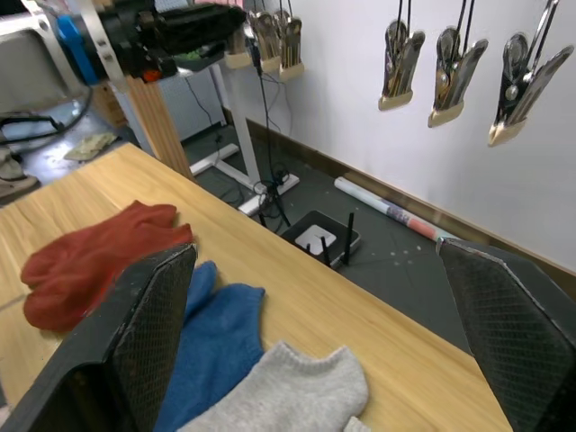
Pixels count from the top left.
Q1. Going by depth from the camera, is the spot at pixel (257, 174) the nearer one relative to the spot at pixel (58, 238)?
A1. No.

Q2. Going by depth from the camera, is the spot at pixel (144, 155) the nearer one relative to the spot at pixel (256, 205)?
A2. Yes.

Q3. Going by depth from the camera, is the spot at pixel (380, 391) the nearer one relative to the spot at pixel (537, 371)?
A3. No.

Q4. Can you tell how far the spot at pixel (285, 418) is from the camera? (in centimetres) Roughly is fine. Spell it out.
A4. Twenty-seven centimetres.

